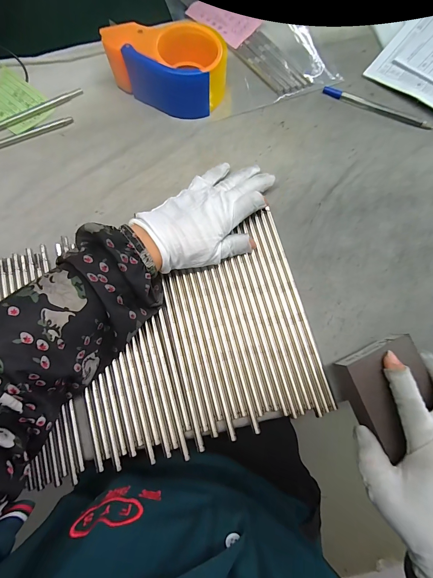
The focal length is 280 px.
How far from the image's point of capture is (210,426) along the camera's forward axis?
10.63 inches

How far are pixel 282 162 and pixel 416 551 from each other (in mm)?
377

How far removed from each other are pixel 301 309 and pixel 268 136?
0.736ft

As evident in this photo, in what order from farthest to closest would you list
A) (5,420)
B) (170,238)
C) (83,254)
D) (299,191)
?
(299,191) > (170,238) > (83,254) > (5,420)

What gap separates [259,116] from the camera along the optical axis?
362mm

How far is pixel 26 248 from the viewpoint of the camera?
1.060ft

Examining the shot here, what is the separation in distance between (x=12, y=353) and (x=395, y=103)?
1.621 feet

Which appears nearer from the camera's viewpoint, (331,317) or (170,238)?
(170,238)

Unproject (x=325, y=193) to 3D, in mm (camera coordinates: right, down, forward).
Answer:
(129, -113, 329)

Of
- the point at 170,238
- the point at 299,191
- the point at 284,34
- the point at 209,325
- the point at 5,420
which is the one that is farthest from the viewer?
the point at 284,34

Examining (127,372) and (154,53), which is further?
(154,53)

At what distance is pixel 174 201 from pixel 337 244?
7.37 inches

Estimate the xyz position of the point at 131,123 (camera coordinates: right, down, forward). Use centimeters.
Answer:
(-11.1, -21.6, 36.3)

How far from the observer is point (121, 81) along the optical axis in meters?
0.36

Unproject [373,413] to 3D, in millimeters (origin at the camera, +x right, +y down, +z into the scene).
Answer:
(131, 104, 233)

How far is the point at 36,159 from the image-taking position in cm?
35.2

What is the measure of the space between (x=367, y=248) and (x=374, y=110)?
193 millimetres

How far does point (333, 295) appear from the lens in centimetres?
30.3

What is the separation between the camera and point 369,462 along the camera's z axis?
217 millimetres

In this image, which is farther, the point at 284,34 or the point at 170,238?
the point at 284,34

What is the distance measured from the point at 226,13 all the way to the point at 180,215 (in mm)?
343

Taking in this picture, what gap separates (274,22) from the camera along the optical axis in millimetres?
388

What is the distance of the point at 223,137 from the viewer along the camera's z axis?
1.168 ft
